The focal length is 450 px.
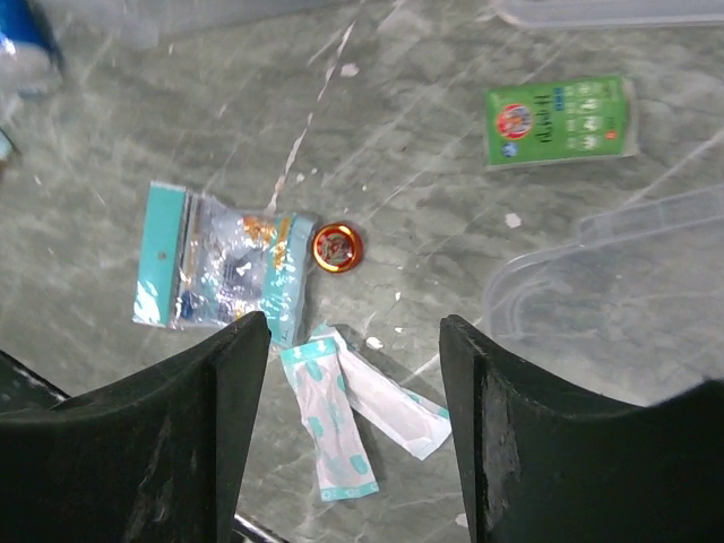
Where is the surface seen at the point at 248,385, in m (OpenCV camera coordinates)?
(-0.035, 0.033, 0.126)

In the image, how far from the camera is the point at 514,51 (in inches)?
8.22

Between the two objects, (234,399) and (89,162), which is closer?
(234,399)

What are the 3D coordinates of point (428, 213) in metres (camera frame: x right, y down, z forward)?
(0.029, -0.028, 0.225)

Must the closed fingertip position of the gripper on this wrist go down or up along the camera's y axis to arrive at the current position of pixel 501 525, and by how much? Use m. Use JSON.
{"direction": "down", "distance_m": 0.033}

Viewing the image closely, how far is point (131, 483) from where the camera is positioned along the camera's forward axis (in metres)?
0.064

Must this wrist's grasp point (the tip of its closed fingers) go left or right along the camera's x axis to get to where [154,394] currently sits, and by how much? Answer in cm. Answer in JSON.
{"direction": "left", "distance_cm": 3.6}

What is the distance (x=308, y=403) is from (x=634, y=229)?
18.1cm

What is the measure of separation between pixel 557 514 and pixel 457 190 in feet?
0.568

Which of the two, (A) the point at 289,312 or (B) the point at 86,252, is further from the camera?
(B) the point at 86,252

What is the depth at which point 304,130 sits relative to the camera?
9.24 inches

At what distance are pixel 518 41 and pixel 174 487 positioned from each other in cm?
22.1

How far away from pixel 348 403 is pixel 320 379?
2.0 cm

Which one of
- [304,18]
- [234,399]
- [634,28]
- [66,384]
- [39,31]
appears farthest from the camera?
[66,384]

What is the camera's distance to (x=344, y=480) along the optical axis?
238mm

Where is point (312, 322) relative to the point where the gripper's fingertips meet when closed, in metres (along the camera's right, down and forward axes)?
(-0.029, 0.013, 0.095)

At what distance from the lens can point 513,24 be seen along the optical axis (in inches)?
8.18

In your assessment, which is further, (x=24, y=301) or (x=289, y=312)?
(x=24, y=301)

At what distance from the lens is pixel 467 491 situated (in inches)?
4.36

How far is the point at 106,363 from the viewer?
0.911ft

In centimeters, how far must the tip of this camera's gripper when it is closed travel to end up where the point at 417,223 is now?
9.1

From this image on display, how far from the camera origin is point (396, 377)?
23.7 cm

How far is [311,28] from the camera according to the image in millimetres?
229

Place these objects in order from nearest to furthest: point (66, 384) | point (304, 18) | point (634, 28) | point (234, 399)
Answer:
point (234, 399)
point (634, 28)
point (304, 18)
point (66, 384)

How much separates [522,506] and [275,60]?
23.3 centimetres

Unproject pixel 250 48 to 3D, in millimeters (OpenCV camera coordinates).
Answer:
(-64, -118, 237)

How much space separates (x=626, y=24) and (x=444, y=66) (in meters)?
0.082
